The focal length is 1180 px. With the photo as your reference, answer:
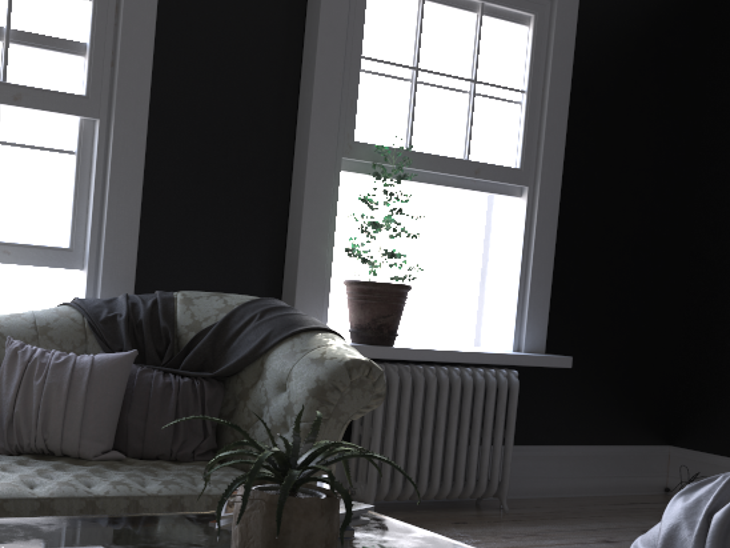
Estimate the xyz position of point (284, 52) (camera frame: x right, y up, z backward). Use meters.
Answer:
(-0.43, 1.16, -6.27)

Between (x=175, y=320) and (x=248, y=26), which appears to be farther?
(x=248, y=26)

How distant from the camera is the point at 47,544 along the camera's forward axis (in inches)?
103

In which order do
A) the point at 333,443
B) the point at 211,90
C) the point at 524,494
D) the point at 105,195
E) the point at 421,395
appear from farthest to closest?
1. the point at 524,494
2. the point at 421,395
3. the point at 211,90
4. the point at 105,195
5. the point at 333,443

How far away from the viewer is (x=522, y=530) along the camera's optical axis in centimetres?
635

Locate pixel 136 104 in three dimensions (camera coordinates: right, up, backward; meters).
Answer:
(-1.09, 0.81, -5.63)

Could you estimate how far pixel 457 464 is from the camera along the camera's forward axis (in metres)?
6.63

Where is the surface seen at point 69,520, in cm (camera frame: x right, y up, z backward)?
(-74, -61, -288)

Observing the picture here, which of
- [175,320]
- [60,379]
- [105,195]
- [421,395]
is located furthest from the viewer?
[421,395]

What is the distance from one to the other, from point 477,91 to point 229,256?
1.85 m

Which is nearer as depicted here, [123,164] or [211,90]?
[123,164]

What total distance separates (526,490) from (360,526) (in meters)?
4.38

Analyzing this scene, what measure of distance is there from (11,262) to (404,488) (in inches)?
97.1

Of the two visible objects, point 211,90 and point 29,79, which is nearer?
point 29,79

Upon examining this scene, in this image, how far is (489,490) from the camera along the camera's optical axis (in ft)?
22.3

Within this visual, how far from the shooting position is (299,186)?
6266mm

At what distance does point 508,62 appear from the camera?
7.09 m

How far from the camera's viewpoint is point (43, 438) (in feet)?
14.6

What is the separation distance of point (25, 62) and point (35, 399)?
172 cm

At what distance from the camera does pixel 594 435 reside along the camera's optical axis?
779cm

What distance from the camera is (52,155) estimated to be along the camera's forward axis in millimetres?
5502

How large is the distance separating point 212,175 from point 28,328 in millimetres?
1531

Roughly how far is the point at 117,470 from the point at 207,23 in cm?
257
